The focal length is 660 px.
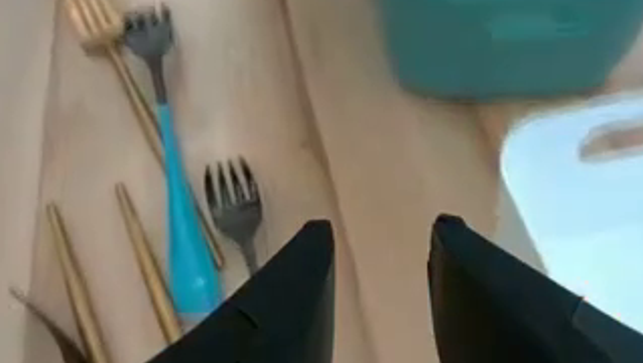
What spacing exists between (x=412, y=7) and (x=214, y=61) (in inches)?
4.97

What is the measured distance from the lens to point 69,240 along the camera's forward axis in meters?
0.29

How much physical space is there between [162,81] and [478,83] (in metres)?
0.16

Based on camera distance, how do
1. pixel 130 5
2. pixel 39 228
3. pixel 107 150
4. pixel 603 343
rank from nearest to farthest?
pixel 603 343, pixel 39 228, pixel 107 150, pixel 130 5

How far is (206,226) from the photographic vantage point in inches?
11.61

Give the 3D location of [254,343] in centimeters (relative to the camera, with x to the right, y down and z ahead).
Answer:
(-0.7, 1.6, 6.6)

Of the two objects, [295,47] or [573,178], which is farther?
[295,47]

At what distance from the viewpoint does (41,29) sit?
377 mm

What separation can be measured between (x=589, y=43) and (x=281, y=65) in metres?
0.16

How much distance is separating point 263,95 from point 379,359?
0.492ft

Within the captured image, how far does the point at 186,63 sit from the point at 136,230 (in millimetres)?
106

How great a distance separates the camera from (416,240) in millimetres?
287

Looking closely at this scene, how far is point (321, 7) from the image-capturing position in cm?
37.9

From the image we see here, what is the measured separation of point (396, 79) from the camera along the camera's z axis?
34.3 centimetres

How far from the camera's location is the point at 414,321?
10.50 inches

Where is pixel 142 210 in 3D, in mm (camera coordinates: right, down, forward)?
(-82, 13, 302)

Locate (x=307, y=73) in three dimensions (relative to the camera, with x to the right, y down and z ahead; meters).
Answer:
(-0.008, -0.058, 0.348)

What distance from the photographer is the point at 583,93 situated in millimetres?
331

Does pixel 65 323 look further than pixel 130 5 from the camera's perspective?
No

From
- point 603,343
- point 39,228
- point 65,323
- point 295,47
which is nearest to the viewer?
point 603,343

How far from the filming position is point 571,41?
0.29 metres

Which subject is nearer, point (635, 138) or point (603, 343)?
point (603, 343)

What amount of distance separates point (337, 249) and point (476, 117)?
101mm
